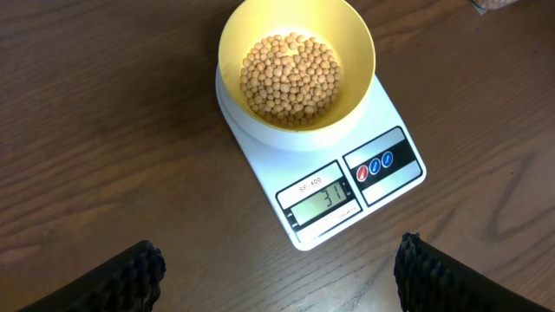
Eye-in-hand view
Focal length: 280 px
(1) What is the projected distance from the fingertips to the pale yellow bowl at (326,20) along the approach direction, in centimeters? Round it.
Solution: About 19 cm.
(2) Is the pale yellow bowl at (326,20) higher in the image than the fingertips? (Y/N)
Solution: Y.
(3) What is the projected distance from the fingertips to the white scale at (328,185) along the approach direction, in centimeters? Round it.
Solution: About 15 cm.
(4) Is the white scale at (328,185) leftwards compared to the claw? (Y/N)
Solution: N
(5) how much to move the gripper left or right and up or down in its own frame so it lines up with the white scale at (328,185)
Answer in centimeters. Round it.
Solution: It's 5 cm right and 7 cm down.
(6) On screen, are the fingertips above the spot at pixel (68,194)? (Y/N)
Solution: N.
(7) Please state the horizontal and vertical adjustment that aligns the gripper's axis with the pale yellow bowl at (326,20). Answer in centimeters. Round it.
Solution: Shift 4 cm right and 7 cm up.
